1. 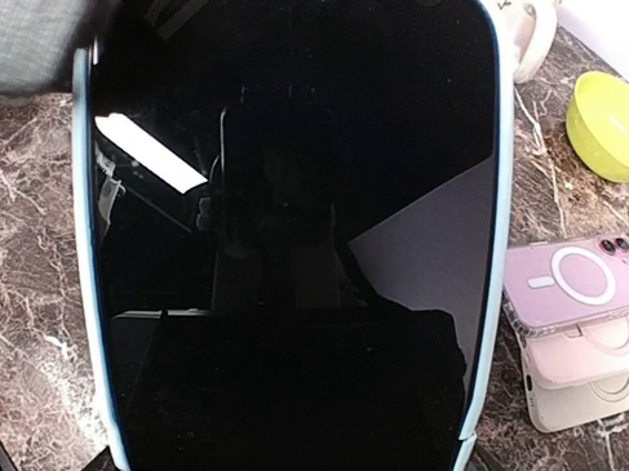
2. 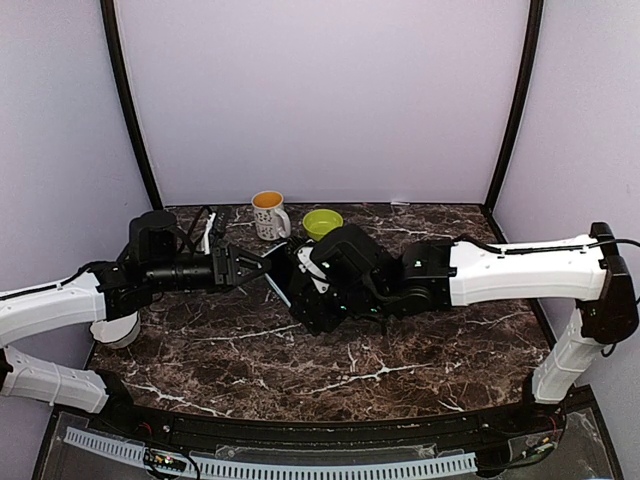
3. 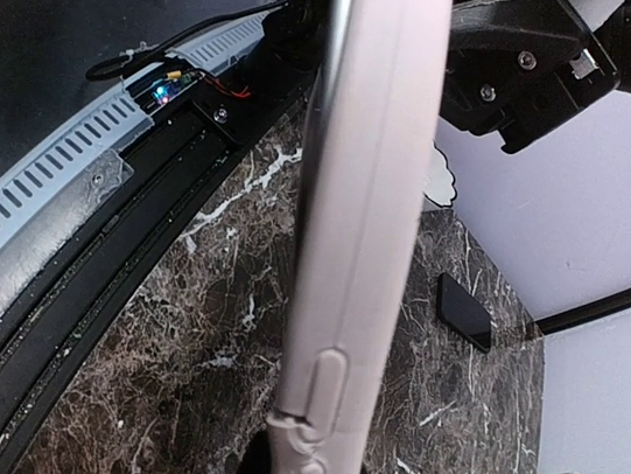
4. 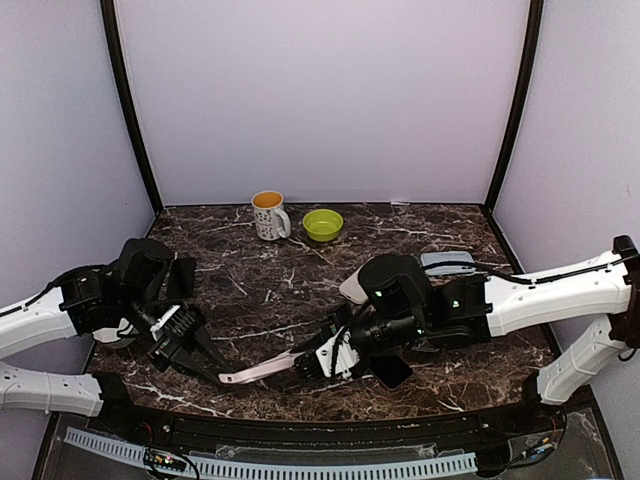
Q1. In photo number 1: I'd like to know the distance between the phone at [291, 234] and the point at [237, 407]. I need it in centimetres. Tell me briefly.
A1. 3.4 cm or so.

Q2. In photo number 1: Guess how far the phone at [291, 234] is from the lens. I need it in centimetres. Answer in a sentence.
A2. The phone at [291, 234] sits about 7.2 cm away.

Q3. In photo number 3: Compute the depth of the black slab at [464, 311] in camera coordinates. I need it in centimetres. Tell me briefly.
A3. Depth: 53.3 cm.

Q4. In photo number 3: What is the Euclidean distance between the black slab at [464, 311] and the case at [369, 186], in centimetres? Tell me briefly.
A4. 54.2 cm or so.

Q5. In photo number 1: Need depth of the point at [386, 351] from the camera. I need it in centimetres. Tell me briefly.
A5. Around 7.6 cm.

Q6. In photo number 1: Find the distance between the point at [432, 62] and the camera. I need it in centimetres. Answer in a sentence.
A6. It's roughly 6.7 cm from the lens.

